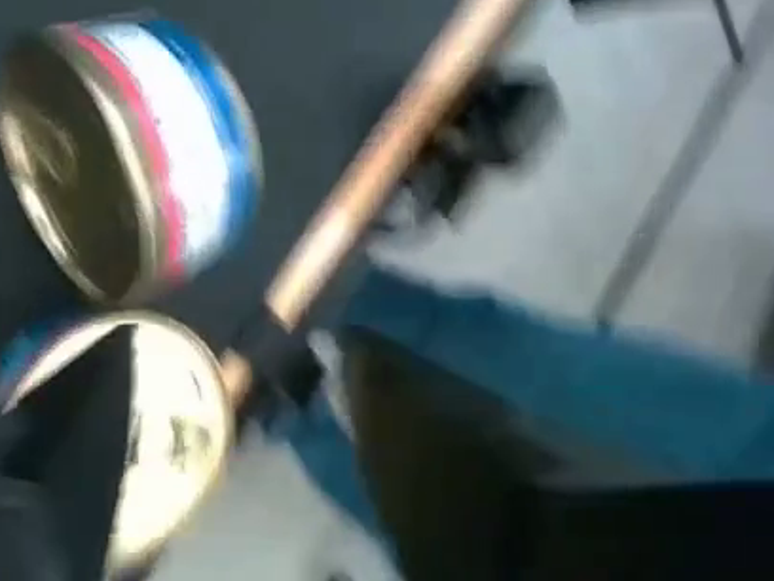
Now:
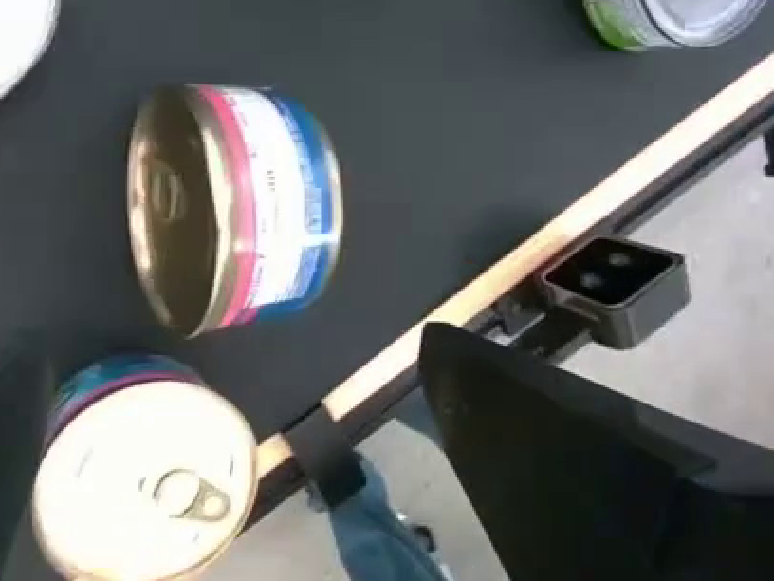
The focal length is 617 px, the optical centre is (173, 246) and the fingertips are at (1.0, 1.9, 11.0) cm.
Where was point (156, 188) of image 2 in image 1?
[42, 151]
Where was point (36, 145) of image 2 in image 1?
out of view
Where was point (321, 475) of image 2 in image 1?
[284, 375]
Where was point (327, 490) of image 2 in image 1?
[293, 389]
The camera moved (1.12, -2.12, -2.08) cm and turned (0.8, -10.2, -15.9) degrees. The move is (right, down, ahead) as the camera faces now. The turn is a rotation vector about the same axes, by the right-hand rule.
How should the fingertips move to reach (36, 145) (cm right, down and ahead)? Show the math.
Same point in image 1: out of view, so can't triangulate
Depth by eye ≈ 23.8 cm
Right of the camera = (x − centre x) × depth / focal length = (36 − 173) × 23.8 / 617 = -5.3 cm
Down from the camera = (y − centre y) × depth / focal length = (145 − 246) × 23.8 / 617 = -3.9 cm
Offset = (right, down, depth) − fingertips = (-5.3, -3.9, 23.8) − (1.0, 1.9, 11.0) = (-6.3, -5.8, 12.8) cm
Between the fingers? no
